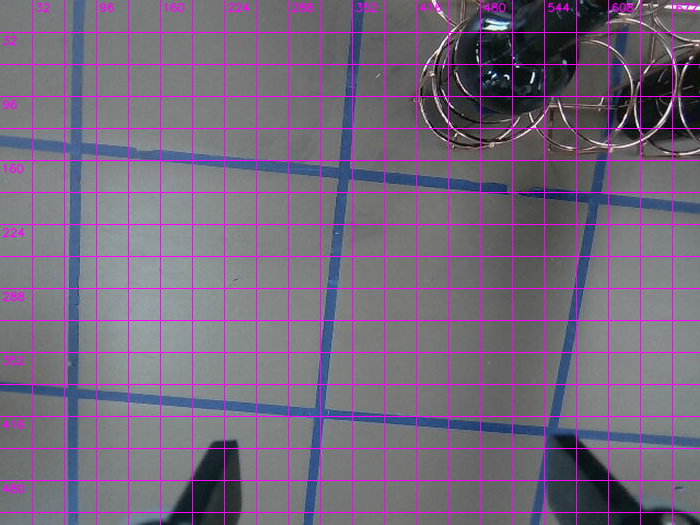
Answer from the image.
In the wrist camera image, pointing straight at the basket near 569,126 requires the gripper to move up.
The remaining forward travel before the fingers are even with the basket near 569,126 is 293 mm.
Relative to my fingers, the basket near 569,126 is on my right.
